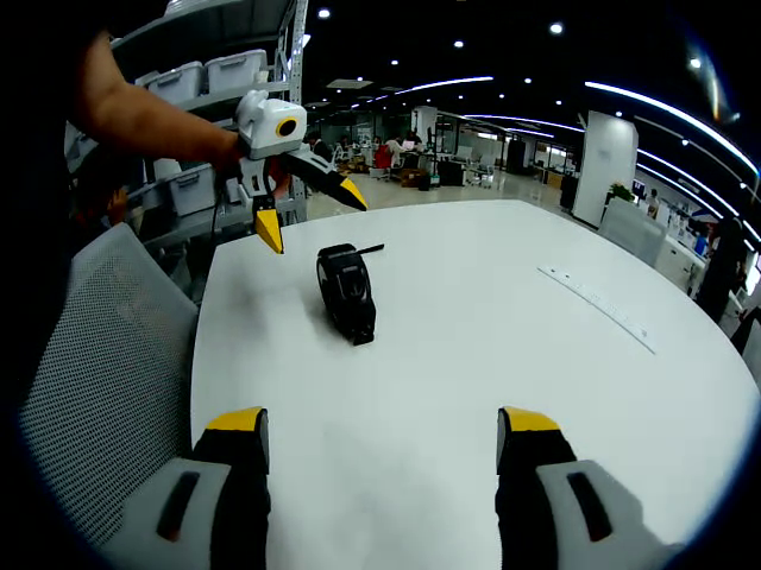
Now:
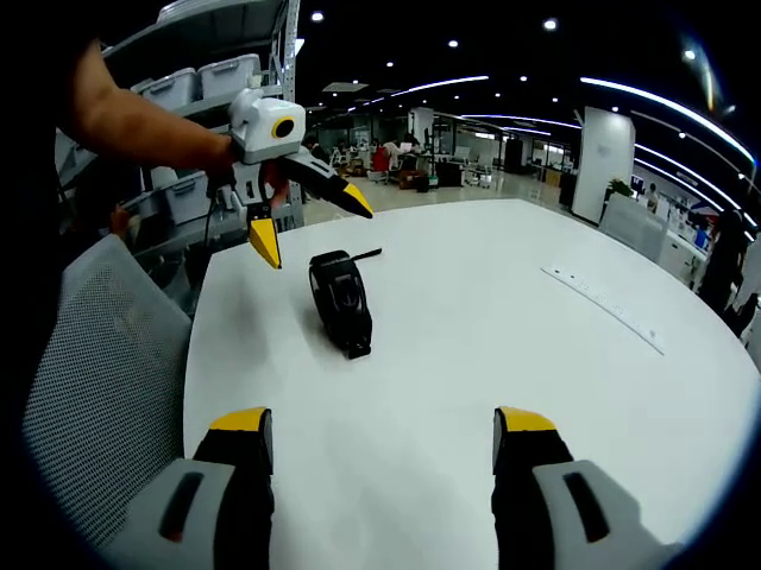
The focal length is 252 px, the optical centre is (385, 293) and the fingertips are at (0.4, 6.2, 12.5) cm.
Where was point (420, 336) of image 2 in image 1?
[420, 328]
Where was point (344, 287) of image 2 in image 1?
[351, 278]
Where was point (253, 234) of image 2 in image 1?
[259, 223]
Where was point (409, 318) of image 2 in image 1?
[410, 311]
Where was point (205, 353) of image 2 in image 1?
[211, 341]
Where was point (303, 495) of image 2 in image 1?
[301, 492]
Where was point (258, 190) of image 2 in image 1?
[263, 183]
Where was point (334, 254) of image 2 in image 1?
[342, 247]
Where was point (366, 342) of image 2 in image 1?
[370, 330]
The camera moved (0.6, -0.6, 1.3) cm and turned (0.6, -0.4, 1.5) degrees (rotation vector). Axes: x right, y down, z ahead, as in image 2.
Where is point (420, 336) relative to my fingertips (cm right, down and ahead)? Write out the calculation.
In image 1: (420, 328)
Lens distortion: small
Corrected for the turn = (420, 328) rotated by (-0.6, 0.4, -1.5) degrees = (423, 330)
Parallax in y = 330 - 336 = -6 px, too small to triangulate
Depth ~ 27.4 cm
Right of the camera ~ 3.9 cm
Down from the camera ~ 4.8 cm
Offset = (right, down, depth) - fingertips = (3.9, 4.8, 27.4) - (0.4, 6.2, 12.5) = (3.5, -1.4, 14.9) cm
Between the fingers? no
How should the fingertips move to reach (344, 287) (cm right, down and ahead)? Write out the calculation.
In image 1: (351, 278)
Lens distortion: small
Corrected for the turn = (351, 278) rotated by (-0.6, 0.4, -1.5) degrees = (352, 282)
Parallax in x = 352 - 344 = 8 px, too small to triangulate
Depth ~ 23.5 cm
Right of the camera = (x - centre x) * depth / focal length = (344 - 385) * 23.5 / 252 = -3.8 cm
Down from the camera = (y - centre y) * depth / focal length = (287 - 293) * 23.5 / 252 = -0.6 cm
Offset = (right, down, depth) - fingertips = (-3.8, -0.6, 23.5) - (0.4, 6.2, 12.5) = (-4.2, -6.8, 11.0) cm
Between the fingers? no
